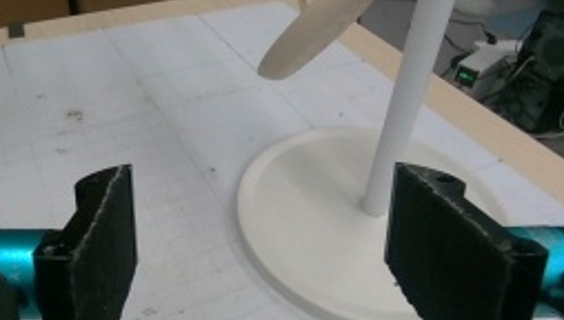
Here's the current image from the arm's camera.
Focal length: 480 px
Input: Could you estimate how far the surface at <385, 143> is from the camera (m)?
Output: around 0.333 m
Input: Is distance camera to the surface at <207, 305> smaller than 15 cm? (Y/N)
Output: N
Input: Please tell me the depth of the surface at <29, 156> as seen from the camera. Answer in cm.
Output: around 39.8 cm
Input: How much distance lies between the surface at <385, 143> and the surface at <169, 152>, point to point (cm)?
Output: around 19.0 cm
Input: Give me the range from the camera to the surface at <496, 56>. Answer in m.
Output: around 1.842 m
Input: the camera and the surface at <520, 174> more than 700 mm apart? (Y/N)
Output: N
